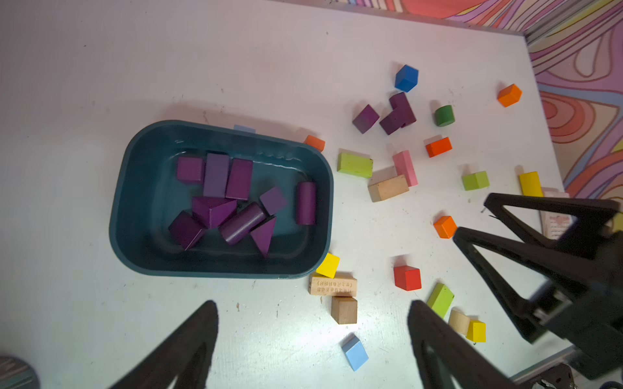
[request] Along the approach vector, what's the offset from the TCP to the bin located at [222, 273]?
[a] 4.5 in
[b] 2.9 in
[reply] a
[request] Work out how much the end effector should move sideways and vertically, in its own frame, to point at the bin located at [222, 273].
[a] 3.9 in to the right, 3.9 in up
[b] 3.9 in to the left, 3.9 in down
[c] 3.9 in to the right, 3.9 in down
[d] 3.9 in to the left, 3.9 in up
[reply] b
